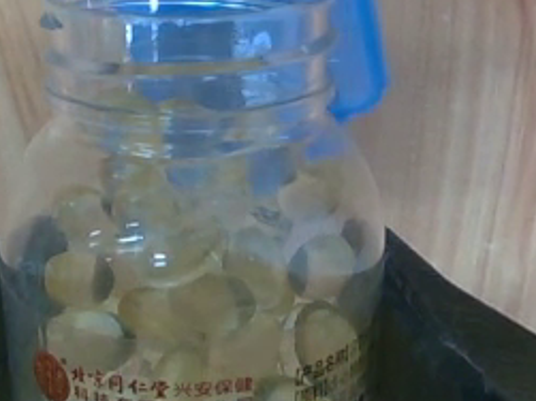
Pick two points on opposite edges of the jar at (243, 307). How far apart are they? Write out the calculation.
Real size ≈ 4.5 cm
Edge pixels: (5, 307), (374, 307)
Size in pixels = 374 - 5 = 369 px
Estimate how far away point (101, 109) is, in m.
0.092
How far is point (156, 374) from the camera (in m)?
0.091
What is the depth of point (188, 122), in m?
0.091
